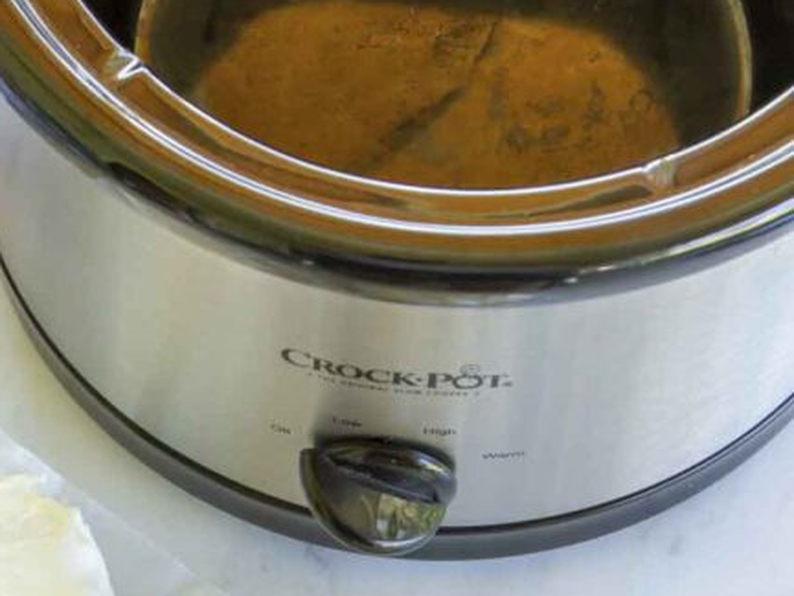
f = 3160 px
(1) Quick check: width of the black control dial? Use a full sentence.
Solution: The real width of the black control dial is roughly 37 millimetres.
